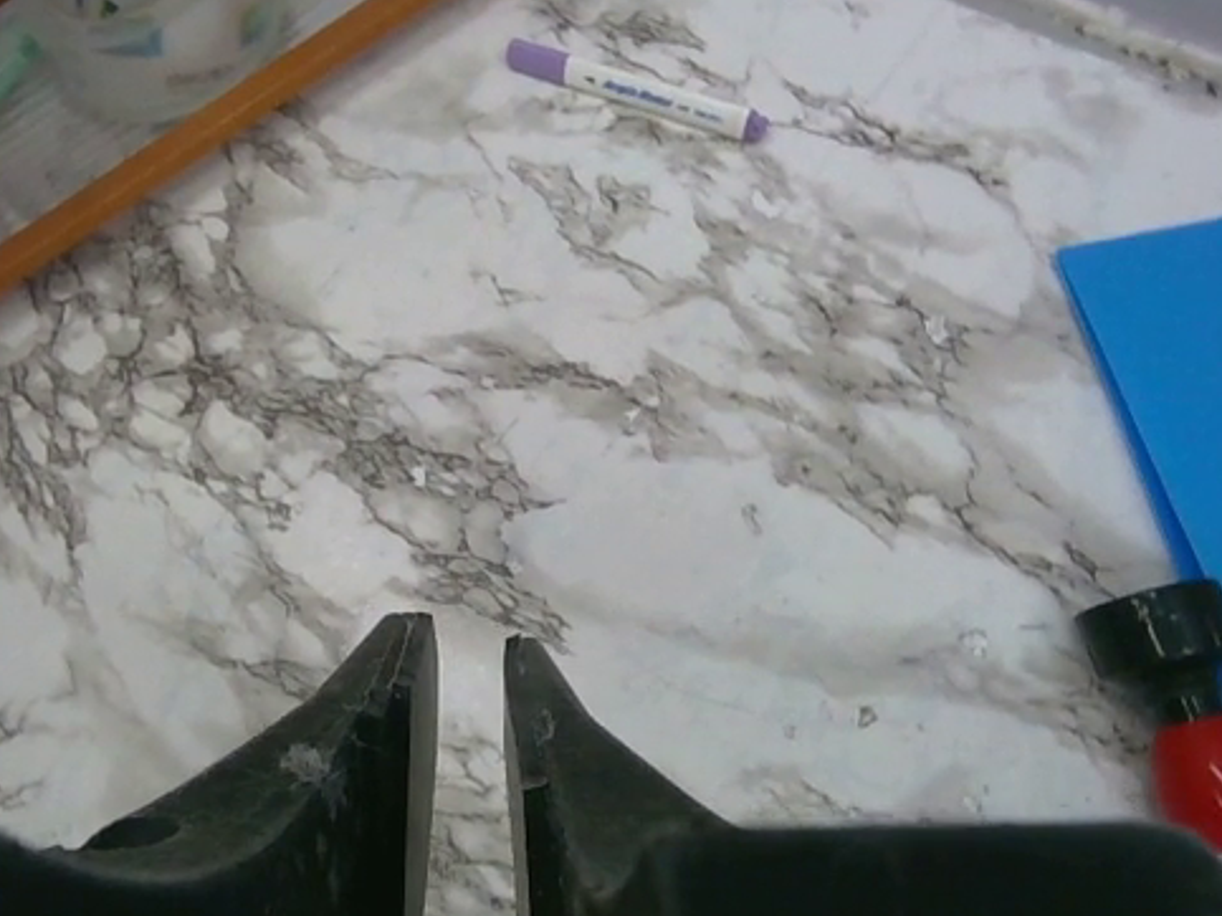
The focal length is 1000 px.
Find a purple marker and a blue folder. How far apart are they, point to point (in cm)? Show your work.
Purple marker: pixel (636, 89), depth: about 42.8 cm
Blue folder: pixel (1197, 373), depth: about 34.3 cm
Offset in the image plane: about 23.0 cm
Depth offset = 42.8 - 34.3 = 8.5 cm
Straight-line distance = sqrt(offset in the image plane^2 + depth offset^2) = sqrt(23.0^2 + 8.5^2) = 24.5 cm
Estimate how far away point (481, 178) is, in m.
0.44
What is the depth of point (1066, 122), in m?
0.40
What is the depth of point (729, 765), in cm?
33.5
